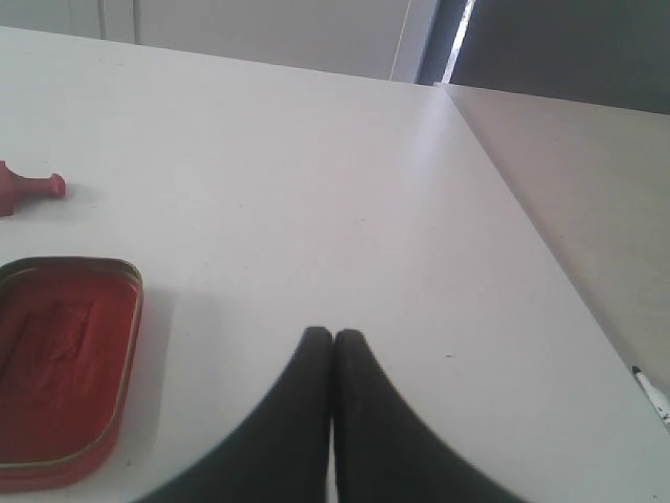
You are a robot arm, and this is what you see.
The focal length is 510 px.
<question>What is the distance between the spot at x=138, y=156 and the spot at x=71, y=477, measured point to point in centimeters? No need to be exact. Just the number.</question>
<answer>30</answer>
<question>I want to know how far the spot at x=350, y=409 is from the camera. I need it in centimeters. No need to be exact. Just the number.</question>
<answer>8</answer>
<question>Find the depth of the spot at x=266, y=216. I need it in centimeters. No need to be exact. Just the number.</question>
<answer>43</answer>
